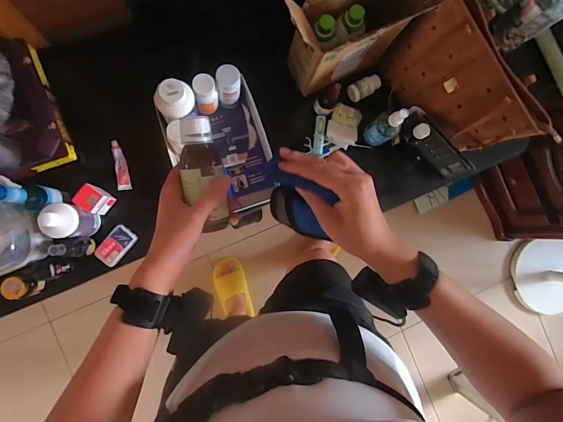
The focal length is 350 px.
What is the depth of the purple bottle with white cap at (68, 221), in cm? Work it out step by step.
Edge pixels: (36, 221), (101, 221)
Actual size ~ 12.3 cm
Size in pixels = 101 - 36 = 65 px
Depth = focal length * actual size / size in pixels = 350 * 12.3 / 65 = 66.2 cm
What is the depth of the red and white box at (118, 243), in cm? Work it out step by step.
Edge pixels: (130, 229), (101, 262)
Actual size ~ 9.0 cm
Size in pixels = sqrt((130 - 101)**2 + (262 - 229)**2) = 44 px
Depth = focal length * actual size / size in pixels = 350 * 9.0 / 44 = 71.6 cm
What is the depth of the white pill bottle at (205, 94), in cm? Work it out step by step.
Edge pixels: (200, 73), (210, 114)
Actual size ~ 9.0 cm
Size in pixels = sqrt((210 - 200)**2 + (114 - 73)**2) = 42 px
Depth = focal length * actual size / size in pixels = 350 * 9.0 / 42 = 75.0 cm
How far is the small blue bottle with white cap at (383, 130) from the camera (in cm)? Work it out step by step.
Edge pixels: (367, 144), (406, 108)
Actual size ~ 11.4 cm
Size in pixels = sqrt((406 - 367)**2 + (144 - 108)**2) = 53 px
Depth = focal length * actual size / size in pixels = 350 * 11.4 / 53 = 75.3 cm
